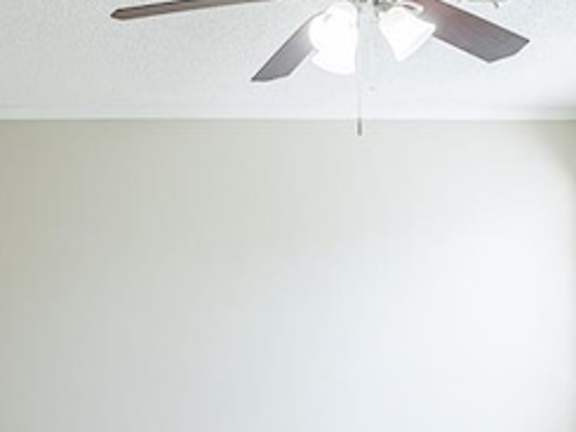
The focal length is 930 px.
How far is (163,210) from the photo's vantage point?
194 inches

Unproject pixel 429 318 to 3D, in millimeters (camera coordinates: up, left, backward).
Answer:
(-534, -737, -4803)

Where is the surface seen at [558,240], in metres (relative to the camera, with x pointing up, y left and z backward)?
(-0.13, -1.42, -4.83)

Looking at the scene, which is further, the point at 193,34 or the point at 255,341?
the point at 255,341

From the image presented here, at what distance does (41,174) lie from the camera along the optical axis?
496 cm

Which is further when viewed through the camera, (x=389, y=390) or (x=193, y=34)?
(x=389, y=390)

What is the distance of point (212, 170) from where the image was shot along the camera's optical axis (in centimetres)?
494

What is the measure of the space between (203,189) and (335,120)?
77 cm

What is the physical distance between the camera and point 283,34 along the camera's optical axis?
146 inches

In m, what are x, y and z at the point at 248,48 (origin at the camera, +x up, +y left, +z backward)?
(0.67, 0.15, -3.90)

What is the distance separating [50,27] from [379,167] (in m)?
1.89

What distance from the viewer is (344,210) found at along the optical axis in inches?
192

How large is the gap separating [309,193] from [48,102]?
1.38 metres

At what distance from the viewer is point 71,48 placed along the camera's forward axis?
12.9 feet

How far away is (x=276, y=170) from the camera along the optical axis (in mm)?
4929

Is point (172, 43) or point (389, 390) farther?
point (389, 390)

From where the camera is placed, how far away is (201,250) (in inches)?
192

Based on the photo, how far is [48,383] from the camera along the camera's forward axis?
483 centimetres

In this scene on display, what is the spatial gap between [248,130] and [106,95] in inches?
28.8

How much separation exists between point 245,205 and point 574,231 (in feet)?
5.67

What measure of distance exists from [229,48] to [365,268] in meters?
1.48
